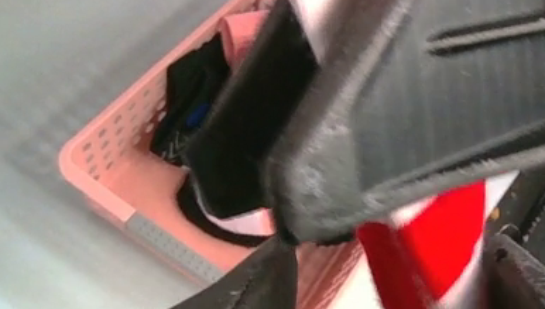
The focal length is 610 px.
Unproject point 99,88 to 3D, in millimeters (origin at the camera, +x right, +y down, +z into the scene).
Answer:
(-142, -55, 554)

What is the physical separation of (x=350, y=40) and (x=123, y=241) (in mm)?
428

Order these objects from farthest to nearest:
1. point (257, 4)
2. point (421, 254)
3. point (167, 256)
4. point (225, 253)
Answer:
point (257, 4) > point (225, 253) > point (167, 256) > point (421, 254)

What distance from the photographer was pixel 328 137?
3.29 inches

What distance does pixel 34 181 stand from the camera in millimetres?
506

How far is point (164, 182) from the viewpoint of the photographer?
51.2 centimetres

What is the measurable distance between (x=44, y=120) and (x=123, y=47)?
0.10m

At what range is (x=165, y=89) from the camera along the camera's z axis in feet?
1.63

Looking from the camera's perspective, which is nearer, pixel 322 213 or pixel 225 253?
pixel 322 213

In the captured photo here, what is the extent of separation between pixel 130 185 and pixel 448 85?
17.21 inches

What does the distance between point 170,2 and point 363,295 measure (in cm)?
33.1

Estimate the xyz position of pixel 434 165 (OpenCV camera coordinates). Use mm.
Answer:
(26, 2, 94)

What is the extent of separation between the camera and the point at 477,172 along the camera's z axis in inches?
3.80

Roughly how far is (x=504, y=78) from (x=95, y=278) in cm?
42.6

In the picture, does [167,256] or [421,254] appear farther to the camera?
[167,256]

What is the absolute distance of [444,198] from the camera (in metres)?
0.11

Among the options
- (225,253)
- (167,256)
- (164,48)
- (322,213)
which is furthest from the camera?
(164,48)

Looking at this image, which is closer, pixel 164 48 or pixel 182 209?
pixel 182 209

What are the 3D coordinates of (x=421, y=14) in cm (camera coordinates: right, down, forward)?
(2.2, -2.1, 8.9)

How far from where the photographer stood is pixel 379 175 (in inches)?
3.48

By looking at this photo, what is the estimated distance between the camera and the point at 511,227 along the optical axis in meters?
0.56

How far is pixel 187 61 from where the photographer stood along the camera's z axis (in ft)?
1.59

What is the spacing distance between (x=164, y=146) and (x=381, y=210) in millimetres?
404
